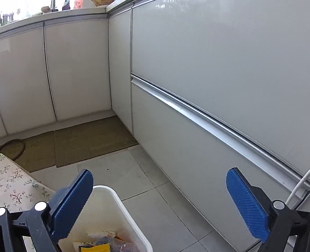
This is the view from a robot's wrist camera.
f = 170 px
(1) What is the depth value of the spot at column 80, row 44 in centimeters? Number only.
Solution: 84.0
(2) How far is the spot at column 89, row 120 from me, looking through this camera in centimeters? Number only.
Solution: 112.6
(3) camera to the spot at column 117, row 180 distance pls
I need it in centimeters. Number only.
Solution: 71.0
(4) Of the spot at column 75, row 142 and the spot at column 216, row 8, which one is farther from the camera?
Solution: spot at column 75, row 142
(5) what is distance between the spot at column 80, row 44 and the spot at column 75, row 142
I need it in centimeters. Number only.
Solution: 59.6
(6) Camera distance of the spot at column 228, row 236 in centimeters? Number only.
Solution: 36.7
